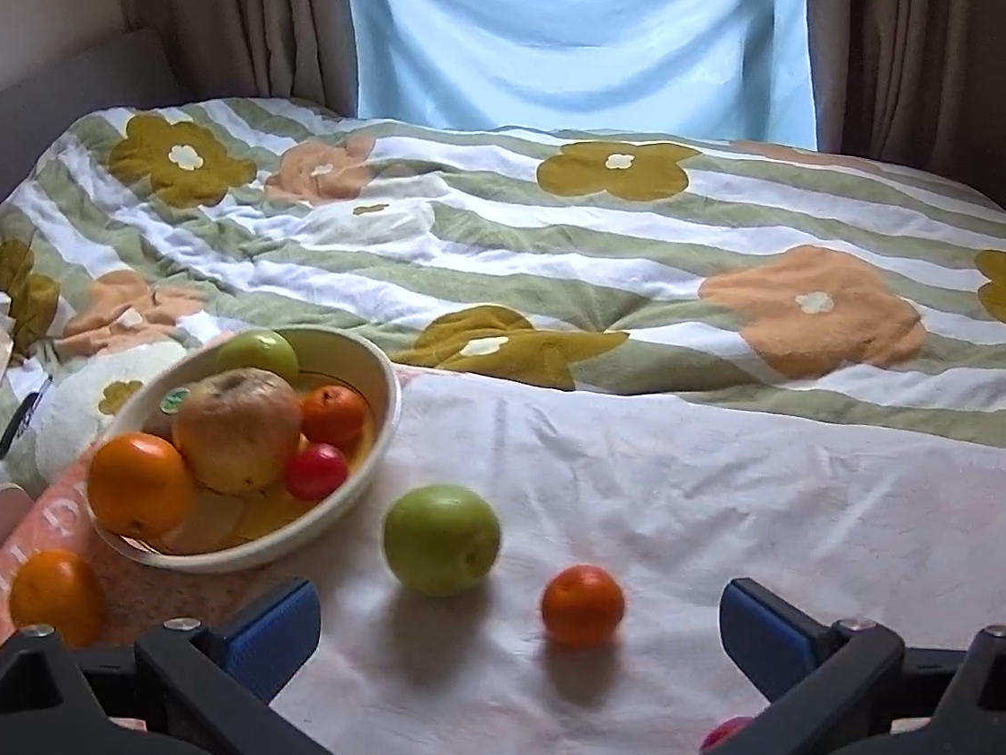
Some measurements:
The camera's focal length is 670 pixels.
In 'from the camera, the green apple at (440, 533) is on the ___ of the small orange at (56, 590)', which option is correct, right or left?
Right

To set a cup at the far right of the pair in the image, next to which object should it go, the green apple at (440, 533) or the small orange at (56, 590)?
The green apple

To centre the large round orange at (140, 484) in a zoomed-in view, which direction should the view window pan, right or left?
Left

